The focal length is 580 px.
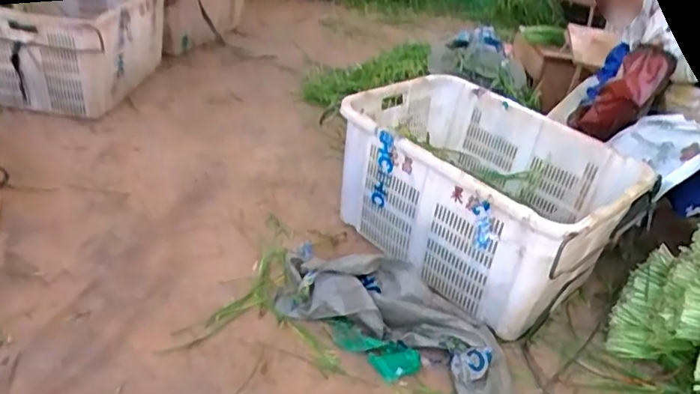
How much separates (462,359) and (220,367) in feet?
1.638

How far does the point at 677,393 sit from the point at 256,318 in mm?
948

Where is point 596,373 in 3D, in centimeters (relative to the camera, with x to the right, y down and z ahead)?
(55.0, 39.4, 128.5)

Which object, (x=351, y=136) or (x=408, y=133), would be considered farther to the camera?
(x=408, y=133)

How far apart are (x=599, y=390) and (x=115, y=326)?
104.2 cm

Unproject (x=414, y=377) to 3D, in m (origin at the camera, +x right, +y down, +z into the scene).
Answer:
(0.134, 0.378, 1.202)

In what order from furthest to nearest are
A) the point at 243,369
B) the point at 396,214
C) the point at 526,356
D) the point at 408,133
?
the point at 408,133 → the point at 396,214 → the point at 526,356 → the point at 243,369

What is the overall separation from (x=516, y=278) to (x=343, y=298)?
1.228 ft

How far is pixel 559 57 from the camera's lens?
86.00 inches

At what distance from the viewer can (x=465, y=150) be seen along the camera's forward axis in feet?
5.586

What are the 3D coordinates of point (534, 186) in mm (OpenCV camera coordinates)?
(510, -28, 1589)

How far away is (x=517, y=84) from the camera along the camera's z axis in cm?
213.4

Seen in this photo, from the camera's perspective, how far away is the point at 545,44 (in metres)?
2.407

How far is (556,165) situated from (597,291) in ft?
1.162

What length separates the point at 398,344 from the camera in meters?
1.198

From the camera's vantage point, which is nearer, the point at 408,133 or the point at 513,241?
the point at 513,241

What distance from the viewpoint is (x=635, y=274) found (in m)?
1.418

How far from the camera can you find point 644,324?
1.338 meters

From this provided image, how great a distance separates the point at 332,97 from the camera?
2.015 meters

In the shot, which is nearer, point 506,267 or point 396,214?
point 506,267

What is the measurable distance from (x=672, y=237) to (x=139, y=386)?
137.6cm

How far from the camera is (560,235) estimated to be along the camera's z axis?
1.121m

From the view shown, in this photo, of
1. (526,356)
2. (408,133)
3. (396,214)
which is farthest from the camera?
(408,133)
